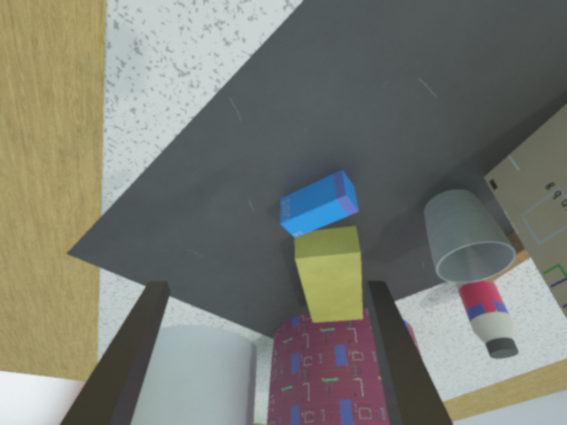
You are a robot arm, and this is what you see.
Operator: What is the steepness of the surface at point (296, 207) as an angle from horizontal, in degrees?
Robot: 90
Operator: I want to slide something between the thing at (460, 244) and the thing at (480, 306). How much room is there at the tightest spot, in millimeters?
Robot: 102
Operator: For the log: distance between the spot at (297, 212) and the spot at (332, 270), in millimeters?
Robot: 94
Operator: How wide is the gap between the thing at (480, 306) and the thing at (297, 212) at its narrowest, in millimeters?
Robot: 223
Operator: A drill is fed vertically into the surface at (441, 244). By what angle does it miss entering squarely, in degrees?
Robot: 86
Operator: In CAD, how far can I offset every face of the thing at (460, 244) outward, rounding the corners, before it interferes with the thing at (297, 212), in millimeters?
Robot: 76
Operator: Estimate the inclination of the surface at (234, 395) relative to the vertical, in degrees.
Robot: 0
